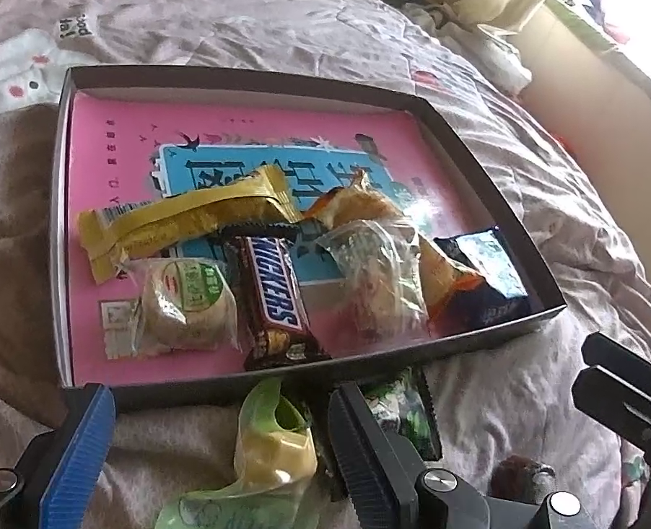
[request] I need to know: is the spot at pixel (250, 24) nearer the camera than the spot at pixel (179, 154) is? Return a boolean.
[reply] False
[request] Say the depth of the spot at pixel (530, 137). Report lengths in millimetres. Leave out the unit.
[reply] 524
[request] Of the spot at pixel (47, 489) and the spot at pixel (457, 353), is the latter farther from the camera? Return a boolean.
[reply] True
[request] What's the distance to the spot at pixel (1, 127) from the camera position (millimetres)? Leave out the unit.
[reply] 208
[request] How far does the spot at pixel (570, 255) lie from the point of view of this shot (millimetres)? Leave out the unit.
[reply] 394
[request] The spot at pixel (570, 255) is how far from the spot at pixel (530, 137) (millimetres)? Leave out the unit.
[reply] 202
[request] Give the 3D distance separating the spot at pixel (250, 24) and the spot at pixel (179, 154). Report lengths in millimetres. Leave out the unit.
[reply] 304
